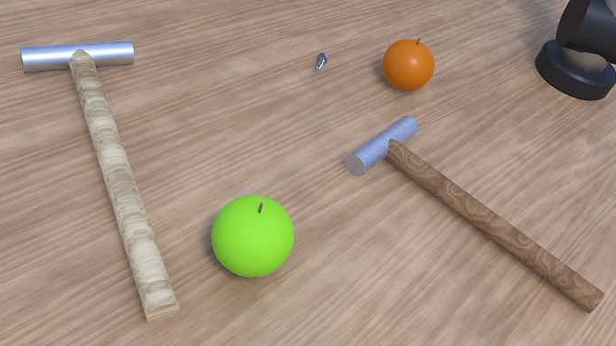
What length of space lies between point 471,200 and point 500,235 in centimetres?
4.6

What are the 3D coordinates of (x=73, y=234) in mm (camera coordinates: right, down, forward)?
(-195, 51, 462)

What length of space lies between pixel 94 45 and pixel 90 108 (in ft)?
0.332

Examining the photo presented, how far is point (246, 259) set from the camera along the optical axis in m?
0.431

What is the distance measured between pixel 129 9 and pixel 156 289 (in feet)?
1.408

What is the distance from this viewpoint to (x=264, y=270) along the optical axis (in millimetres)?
442

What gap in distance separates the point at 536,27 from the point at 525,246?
56.8cm

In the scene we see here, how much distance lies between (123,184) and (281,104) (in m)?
0.227

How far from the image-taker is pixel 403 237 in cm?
54.1

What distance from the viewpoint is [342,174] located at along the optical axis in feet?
1.913

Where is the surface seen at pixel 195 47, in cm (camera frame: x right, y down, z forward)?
(-14.1, -15.7, 67.8)

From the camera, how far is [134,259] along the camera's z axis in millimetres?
435

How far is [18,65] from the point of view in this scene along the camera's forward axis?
0.584 metres

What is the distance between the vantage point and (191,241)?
0.483 metres

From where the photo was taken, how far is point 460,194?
1.859 feet

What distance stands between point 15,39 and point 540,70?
2.364 feet

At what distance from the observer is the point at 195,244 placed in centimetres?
48.2

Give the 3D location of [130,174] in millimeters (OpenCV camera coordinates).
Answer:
(-158, 1, 490)
